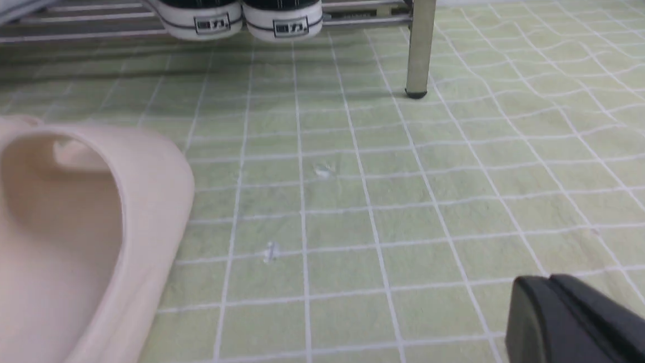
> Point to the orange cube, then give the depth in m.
I can't spot any orange cube.
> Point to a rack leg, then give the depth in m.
(421, 43), 0.473 m
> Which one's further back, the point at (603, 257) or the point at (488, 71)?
the point at (488, 71)
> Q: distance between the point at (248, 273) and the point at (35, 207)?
approximately 0.143 m
